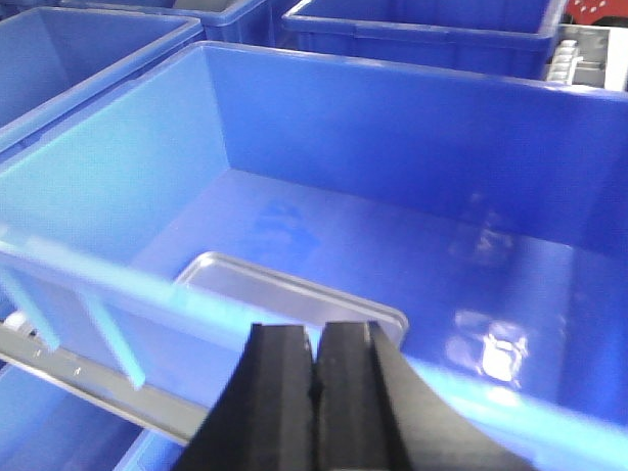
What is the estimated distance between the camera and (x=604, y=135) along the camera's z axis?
0.434 meters

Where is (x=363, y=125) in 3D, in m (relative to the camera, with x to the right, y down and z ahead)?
(0.053, -0.118, 0.537)

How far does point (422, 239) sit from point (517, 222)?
0.097 meters

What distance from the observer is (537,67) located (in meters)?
0.584

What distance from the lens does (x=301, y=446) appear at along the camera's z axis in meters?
0.075

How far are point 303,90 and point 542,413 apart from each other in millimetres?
417

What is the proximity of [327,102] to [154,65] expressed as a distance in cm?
20.8

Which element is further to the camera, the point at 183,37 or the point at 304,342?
the point at 183,37

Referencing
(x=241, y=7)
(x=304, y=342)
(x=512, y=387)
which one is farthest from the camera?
(x=241, y=7)

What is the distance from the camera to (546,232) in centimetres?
52.3

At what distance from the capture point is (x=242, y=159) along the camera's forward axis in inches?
25.60

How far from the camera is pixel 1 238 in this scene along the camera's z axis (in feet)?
1.108

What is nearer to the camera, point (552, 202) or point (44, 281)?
point (44, 281)

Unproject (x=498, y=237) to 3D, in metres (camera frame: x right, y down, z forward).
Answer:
(0.195, 0.002, 0.539)

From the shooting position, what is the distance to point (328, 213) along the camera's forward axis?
1.930 feet

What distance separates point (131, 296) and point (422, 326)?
0.274 metres

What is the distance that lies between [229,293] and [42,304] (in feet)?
0.554

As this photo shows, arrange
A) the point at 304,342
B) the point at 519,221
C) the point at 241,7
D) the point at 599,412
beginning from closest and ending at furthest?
the point at 304,342, the point at 599,412, the point at 519,221, the point at 241,7

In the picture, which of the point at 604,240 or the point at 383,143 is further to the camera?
the point at 383,143

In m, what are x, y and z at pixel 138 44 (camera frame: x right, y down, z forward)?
(-0.249, -0.273, 0.712)

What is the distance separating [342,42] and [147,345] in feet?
1.522

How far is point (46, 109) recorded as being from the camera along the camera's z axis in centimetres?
47.1

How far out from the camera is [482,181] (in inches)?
20.33
